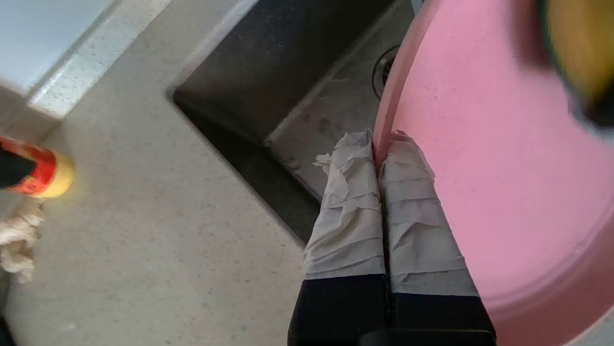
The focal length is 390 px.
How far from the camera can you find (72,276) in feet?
1.519

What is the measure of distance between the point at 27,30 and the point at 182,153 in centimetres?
21.7

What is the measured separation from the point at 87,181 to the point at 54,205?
53mm

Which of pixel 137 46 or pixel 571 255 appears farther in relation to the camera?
pixel 137 46

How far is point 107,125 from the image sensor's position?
513 mm

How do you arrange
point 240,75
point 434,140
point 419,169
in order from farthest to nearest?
1. point 240,75
2. point 434,140
3. point 419,169

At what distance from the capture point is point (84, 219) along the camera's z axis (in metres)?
0.481

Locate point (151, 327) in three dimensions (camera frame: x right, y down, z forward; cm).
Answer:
(-15.5, 15.5, 40.6)

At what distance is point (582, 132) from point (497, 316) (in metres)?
0.094

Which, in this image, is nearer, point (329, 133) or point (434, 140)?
point (434, 140)

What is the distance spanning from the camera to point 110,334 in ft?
1.388

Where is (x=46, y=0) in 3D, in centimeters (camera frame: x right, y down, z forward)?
(-28.7, -19.1, 44.3)

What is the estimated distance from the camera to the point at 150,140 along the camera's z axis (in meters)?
0.483

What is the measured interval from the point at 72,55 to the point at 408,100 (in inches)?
19.78

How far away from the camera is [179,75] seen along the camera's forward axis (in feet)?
1.643

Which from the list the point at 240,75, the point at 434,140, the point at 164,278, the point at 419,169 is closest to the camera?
the point at 419,169

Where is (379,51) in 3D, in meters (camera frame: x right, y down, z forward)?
(0.122, -0.202, 0.633)

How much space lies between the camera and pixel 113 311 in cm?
42.9

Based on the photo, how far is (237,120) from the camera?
0.606 m

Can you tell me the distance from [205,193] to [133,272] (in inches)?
4.56

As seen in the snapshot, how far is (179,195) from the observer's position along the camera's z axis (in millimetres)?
442

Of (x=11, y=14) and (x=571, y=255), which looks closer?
(x=571, y=255)

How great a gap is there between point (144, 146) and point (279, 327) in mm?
277
